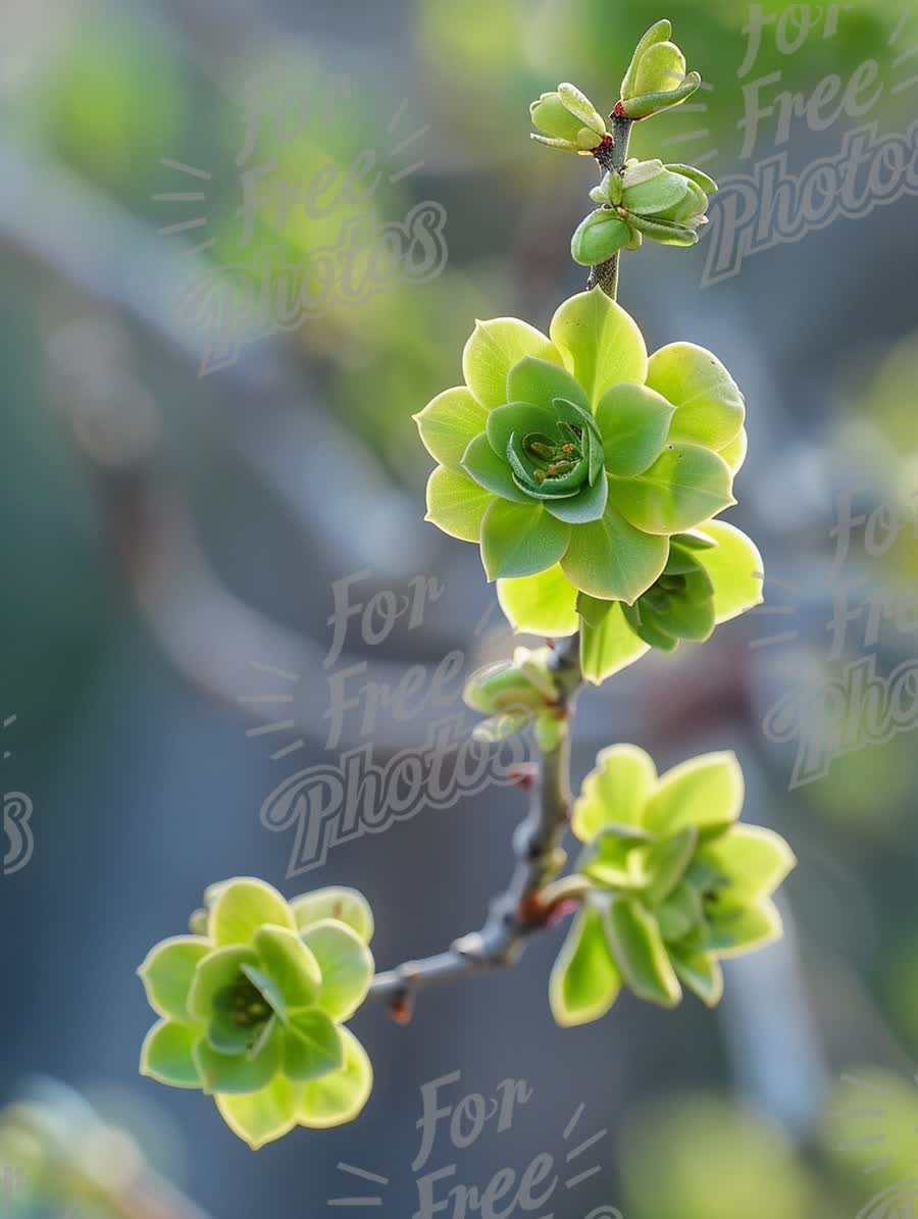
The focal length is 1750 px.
distance from the green flower cluster at 664,883 to the green leaf at 674,490 is roughly 6.4 centimeters
Between the green flower cluster at 664,883 and the new spring growth at 643,210, the lens is nearest to the new spring growth.
In this image, the depth of the rosette of leaves at 581,449 is roughly 22.2 centimeters.
Relative to the camera, the green leaf at 674,490 sits at a depth of 21.6 centimeters.
The range offset of the spot at pixel 630,863 beyond the spot at pixel 597,346 is 4.2 centimeters.
From the spot at pixel 597,346 to the rosette of leaves at 581,449 it is 1.3 centimeters.
Straight-line distance, the new spring growth at 643,210 to the spot at pixel 605,796: 9.7 centimeters.
Looking through the camera, the spot at pixel 605,796 is about 26.7 centimeters away.
